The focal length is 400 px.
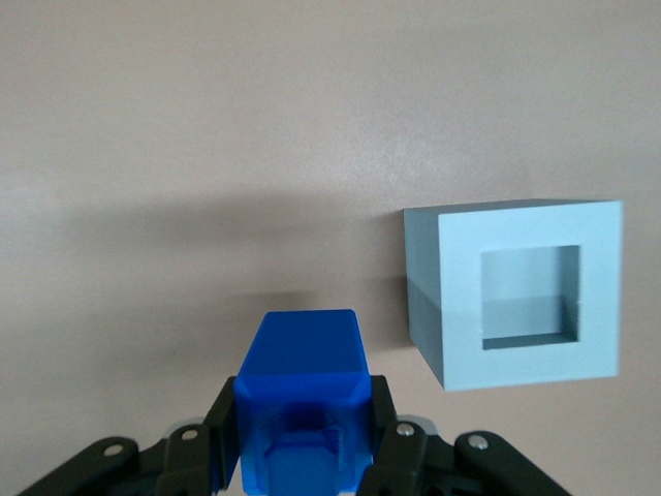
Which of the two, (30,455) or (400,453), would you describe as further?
(30,455)

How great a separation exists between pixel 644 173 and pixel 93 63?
371 millimetres

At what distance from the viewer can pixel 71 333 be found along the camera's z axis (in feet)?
0.886

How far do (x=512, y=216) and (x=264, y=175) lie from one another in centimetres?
15.2

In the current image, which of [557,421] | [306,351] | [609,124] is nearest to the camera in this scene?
[306,351]

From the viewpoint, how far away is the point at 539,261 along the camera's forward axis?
20.4cm

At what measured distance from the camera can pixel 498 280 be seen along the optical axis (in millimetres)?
204

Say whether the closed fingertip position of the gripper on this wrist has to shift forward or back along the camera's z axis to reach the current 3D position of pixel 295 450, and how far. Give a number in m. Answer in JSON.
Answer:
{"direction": "back", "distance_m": 0.038}

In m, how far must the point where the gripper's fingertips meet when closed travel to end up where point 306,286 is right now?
0.121

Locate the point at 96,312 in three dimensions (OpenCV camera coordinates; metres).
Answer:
(-0.162, 0.044, 0.269)

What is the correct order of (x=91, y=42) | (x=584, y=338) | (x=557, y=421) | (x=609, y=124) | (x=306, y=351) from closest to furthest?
1. (x=306, y=351)
2. (x=584, y=338)
3. (x=91, y=42)
4. (x=609, y=124)
5. (x=557, y=421)

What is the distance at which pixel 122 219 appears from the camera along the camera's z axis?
261mm

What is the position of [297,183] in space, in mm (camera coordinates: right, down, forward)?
(-24, -43, 263)

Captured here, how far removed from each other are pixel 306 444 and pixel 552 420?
0.257 meters

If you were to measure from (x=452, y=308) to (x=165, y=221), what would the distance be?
188 mm

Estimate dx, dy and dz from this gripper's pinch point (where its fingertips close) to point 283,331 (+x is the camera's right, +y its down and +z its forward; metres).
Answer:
(-0.013, -0.017, 0.019)

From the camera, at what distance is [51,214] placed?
10.18 inches

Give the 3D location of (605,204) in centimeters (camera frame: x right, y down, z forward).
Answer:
(13.3, -2.2, 19.3)

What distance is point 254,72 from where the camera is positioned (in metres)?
0.252

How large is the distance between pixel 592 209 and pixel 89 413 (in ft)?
1.116

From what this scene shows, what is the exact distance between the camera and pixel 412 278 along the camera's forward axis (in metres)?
0.254

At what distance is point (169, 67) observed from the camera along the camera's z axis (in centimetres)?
24.9

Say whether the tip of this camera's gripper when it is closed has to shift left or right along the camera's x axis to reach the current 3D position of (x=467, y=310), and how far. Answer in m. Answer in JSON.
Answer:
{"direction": "right", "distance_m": 0.075}

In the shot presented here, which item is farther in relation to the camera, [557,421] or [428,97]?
[557,421]

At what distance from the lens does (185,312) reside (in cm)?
27.1

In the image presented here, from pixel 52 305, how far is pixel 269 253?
0.496 feet

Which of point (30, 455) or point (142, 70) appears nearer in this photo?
point (142, 70)
